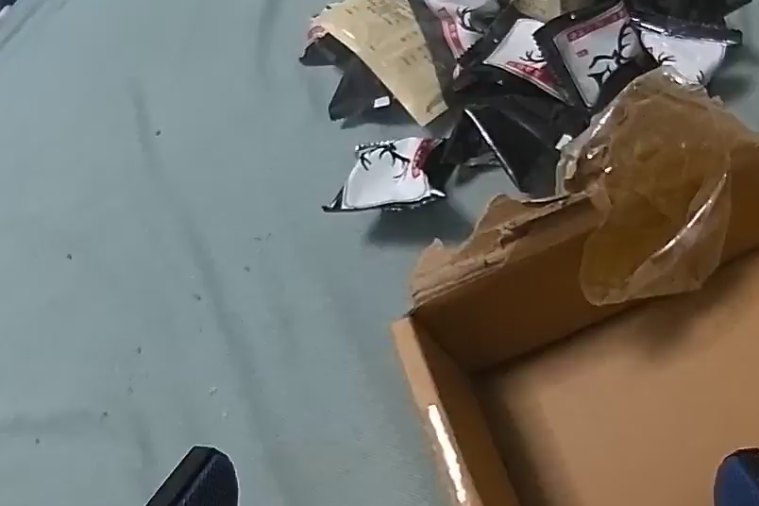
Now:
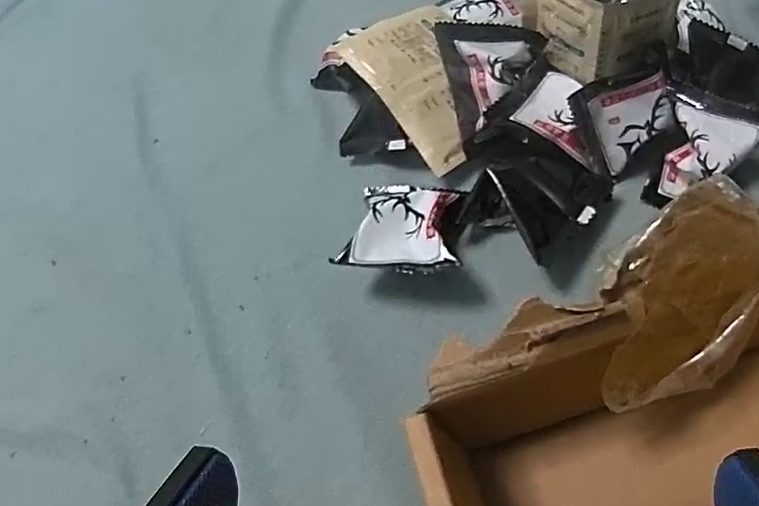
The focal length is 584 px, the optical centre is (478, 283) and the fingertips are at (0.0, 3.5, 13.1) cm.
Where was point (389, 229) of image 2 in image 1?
[377, 175]
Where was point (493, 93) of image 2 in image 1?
[465, 42]
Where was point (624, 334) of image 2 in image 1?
[593, 225]
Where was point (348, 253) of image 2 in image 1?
[340, 200]
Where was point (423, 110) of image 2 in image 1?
[402, 66]
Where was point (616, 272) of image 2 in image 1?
[576, 162]
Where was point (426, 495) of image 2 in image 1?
[415, 395]
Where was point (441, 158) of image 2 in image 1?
[423, 108]
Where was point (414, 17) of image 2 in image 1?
out of view
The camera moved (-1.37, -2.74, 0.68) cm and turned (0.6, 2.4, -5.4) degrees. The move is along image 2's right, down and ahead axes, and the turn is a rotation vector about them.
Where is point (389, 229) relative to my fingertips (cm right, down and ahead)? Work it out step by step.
In image 1: (377, 175)
Lens distortion: small
With the camera's turn undone = (377, 175) rotated by (-0.6, -2.4, 5.4) degrees = (362, 170)
Disparity in y = 170 - 229 = -59 px
Pixels from centre = 170 - 283 = -113 px
Depth = (focal length * move down - pixels from centre * move ahead) / disparity = (584 * (-2.74) - (-113) * 0.68) / (-59) = (-1600.16 - (-76.84)) / (-59) = -1523.32 / (-59) = 25.8 cm
Right of the camera = (x - centre x) * depth / focal length = (389 - 478) * 25.8 / 584 = -3.9 cm
Down from the camera = (y - centre y) * depth / focal length = (229 - 283) * 25.8 / 584 = -2.4 cm
Offset = (right, down, depth) - fingertips = (-3.9, -2.4, 25.8) - (0.0, 3.5, 13.1) = (-3.9, -5.9, 12.7) cm
Is that point where the fingertips would close? no
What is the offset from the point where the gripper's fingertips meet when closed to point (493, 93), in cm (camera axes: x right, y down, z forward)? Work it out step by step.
In image 1: (465, 42)
Lens distortion: too large to triangulate
Estimated depth ≈ 26.3 cm
Right of the camera ≈ 0.7 cm
Down from the camera ≈ -8.9 cm
Offset = (right, down, depth) - fingertips = (0.7, -8.9, 26.3) - (0.0, 3.5, 13.1) = (0.7, -12.4, 13.2) cm
Is that point where the fingertips would close? no
